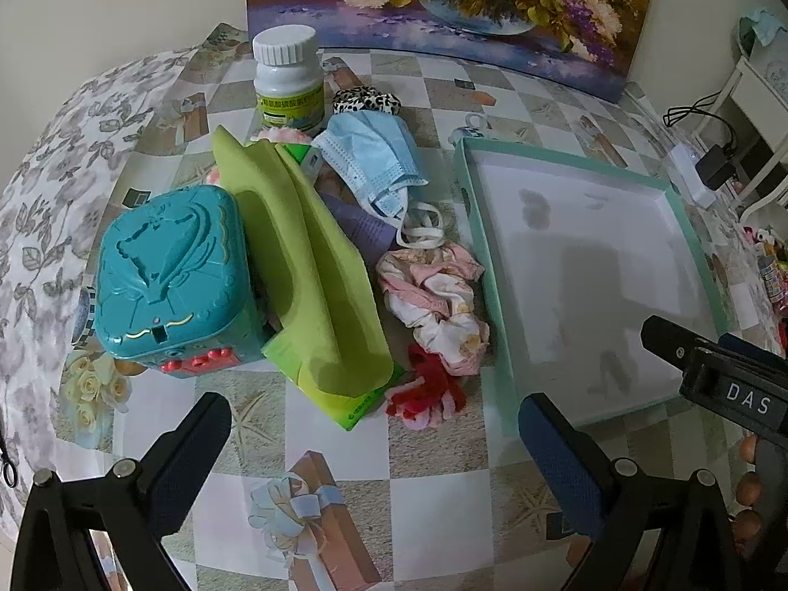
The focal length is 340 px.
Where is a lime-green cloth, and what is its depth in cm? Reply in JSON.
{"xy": [330, 346], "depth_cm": 15.4}
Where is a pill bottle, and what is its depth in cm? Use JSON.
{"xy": [287, 82], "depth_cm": 21.7}
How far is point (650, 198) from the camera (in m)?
0.30
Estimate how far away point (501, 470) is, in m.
0.18
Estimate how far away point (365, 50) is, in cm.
36.6
